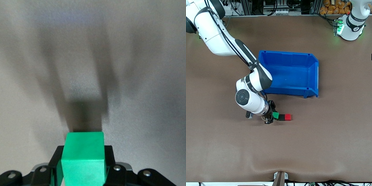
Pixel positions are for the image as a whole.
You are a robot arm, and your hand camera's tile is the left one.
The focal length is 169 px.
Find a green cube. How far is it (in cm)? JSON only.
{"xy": [84, 164], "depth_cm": 13.0}
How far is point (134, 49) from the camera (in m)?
0.146
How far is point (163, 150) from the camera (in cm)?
20.0
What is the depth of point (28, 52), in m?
0.144
